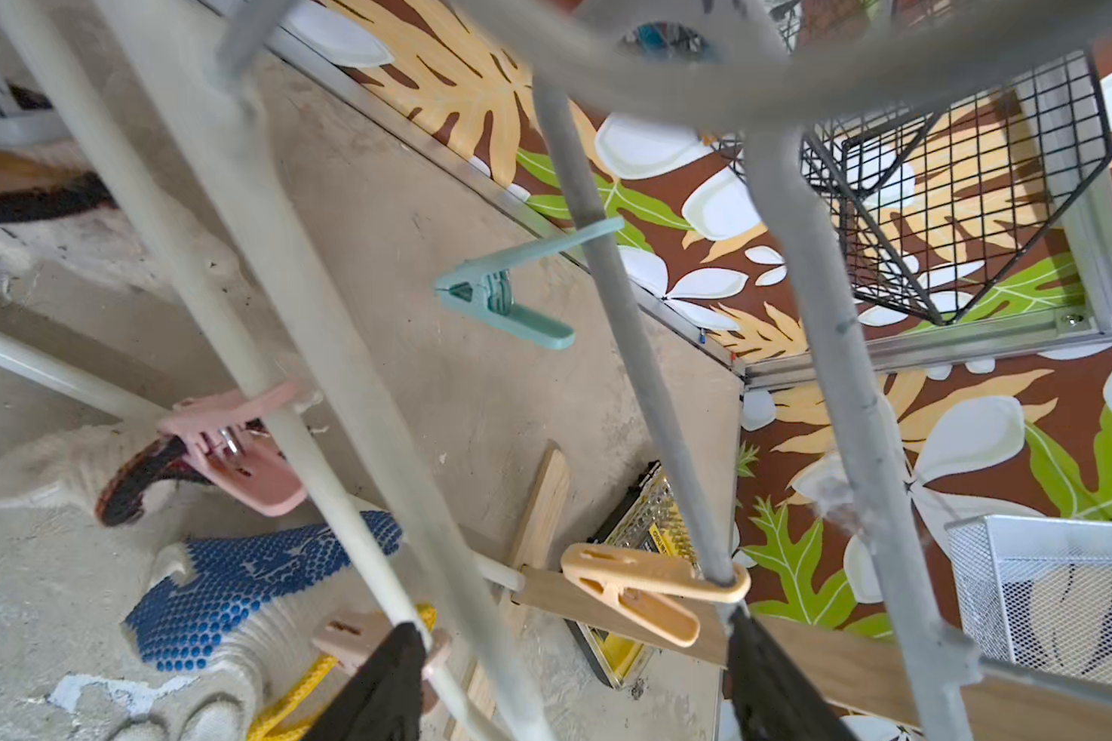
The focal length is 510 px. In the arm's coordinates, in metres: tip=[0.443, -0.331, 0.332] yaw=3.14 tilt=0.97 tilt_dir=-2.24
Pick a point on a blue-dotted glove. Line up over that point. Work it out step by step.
Blue-dotted glove: pixel (241, 584)
Where the gripper would land: (249, 541)
Gap right in the image ≈ -0.009 m
Gap up in the image ≈ -0.019 m
Image right, in the arm's axes = (cos(yaw), sin(yaw)) = (cos(3.14), sin(3.14)) = (-1.000, 0.002)
Image up, in the arm's axes = (-sin(yaw), cos(yaw)) = (-0.002, -1.000)
Move = gap right × image right + gap up × image up = -0.009 × (-1.000, 0.002) + (-0.019) × (-0.002, -1.000) = (0.009, 0.019) m
Goal = tip + move = (0.443, -0.331) + (0.009, 0.019) = (0.452, -0.312) m
Distance to move = √(0.009² + 0.019²) = 0.021 m
Lined up before the move (within 0.02 m)? 0.021 ≥ 0.02, so no
